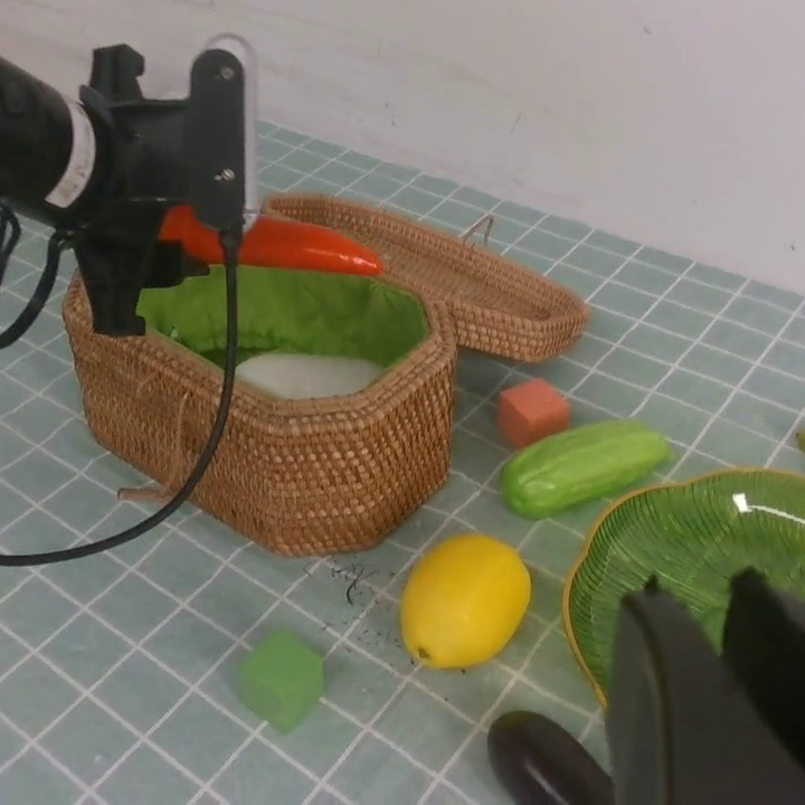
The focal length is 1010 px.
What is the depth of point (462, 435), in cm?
74.6
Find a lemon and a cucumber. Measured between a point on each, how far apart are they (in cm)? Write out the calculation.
Lemon: at (469, 583), depth ≈ 57.0 cm
Cucumber: at (593, 460), depth ≈ 66.4 cm
Difference across the image ≈ 11.7 cm
Depth difference = 66.4 − 57.0 = 9.4 cm
Straight-line distance = √(difference across the image² + depth difference²) = √(11.7² + 9.4²) = 15.0 cm
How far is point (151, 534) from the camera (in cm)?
68.4
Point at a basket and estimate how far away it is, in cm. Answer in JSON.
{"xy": [330, 465], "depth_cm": 59.7}
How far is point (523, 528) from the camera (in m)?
0.673
